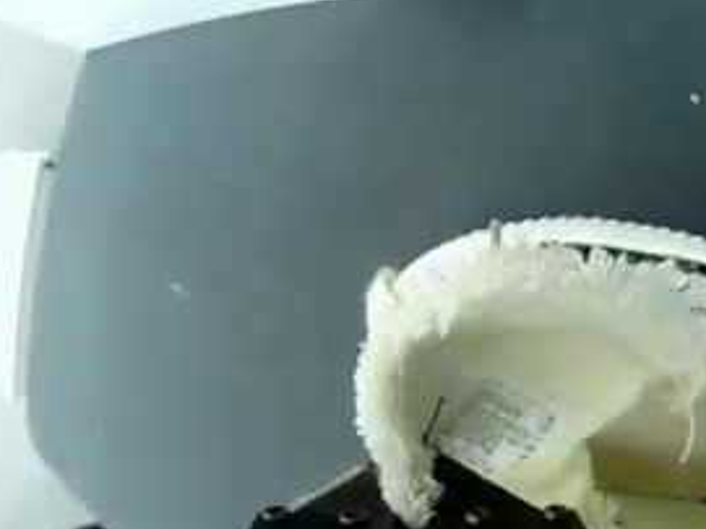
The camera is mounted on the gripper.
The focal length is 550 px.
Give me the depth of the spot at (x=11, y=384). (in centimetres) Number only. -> 87.4
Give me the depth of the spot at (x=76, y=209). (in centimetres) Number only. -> 44.2
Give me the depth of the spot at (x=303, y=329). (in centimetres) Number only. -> 27.1
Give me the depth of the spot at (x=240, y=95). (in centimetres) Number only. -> 32.1
